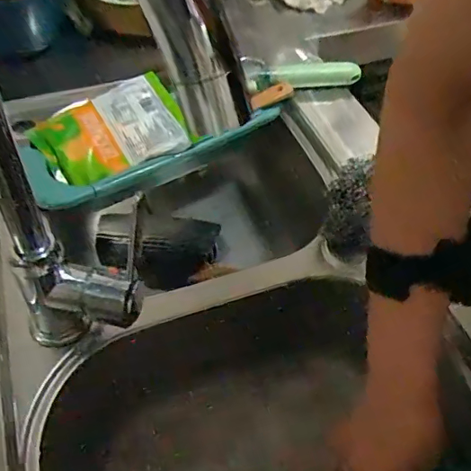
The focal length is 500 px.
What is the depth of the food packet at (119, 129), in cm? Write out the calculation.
Edge pixels: (40, 152), (176, 102)
True size ≈ 16.6 cm
Apparent size = √((176 - 40)² + (152 - 102)²) = 145 px
Distance from the camera = focal length · true size / apparent size = 500 · 16.6 / 145 = 57.2 cm
